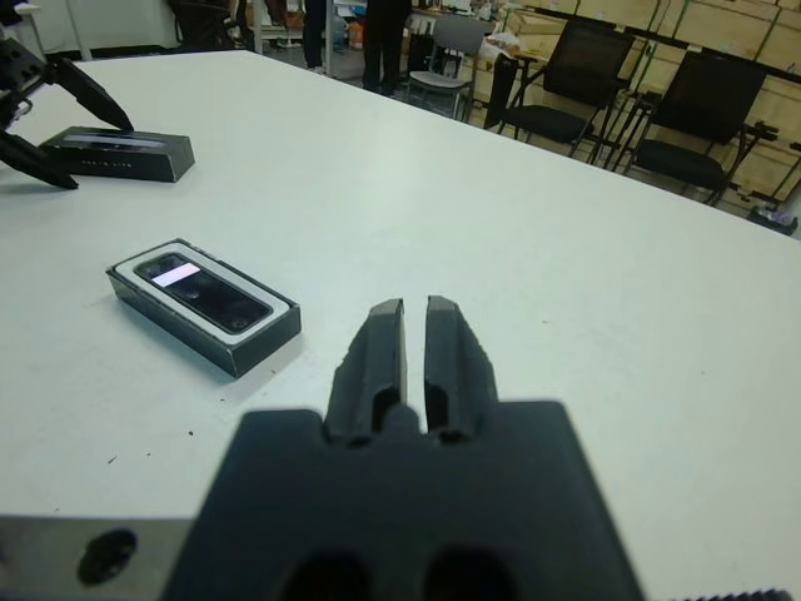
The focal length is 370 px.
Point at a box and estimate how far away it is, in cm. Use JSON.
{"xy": [234, 351], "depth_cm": 18.5}
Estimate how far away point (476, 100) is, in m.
2.320
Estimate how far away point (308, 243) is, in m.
0.300
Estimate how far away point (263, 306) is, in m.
0.209
